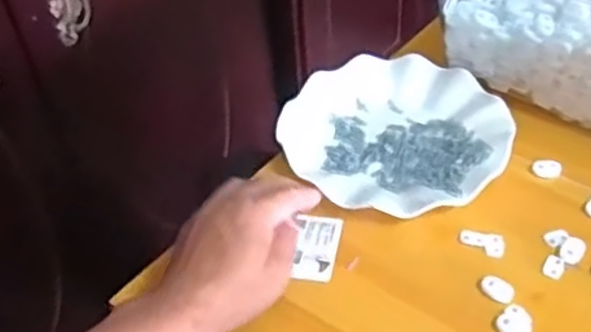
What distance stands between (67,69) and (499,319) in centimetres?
51.6

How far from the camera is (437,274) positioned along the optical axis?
0.538 meters

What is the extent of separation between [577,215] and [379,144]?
0.168 m

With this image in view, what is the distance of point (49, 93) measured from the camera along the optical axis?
2.619ft

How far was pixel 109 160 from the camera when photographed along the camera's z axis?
891 mm

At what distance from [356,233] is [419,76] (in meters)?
0.183

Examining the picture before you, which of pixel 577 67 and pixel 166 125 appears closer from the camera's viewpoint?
pixel 577 67

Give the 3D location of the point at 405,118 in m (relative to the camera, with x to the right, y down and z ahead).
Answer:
(0.096, -0.042, 0.657)

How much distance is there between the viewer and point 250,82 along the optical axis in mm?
1011

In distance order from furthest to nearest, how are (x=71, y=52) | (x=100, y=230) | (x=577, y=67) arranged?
(x=100, y=230)
(x=71, y=52)
(x=577, y=67)

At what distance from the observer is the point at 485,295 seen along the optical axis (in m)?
0.521

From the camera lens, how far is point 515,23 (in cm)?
60.8

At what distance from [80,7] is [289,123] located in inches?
11.13

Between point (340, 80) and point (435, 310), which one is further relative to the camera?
point (340, 80)

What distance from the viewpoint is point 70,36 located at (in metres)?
0.784

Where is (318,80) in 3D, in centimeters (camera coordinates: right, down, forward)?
(2.1, -7.6, 67.1)

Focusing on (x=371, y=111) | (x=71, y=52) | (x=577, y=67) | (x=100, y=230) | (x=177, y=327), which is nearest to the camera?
(x=177, y=327)

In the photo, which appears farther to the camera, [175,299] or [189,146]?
[189,146]

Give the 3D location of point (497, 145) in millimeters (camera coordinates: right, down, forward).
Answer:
(163, -17, 601)

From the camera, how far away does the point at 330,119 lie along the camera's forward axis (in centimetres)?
64.8

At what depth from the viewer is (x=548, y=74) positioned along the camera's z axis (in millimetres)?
614

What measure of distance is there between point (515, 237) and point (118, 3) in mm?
488

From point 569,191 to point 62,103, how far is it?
20.51 inches
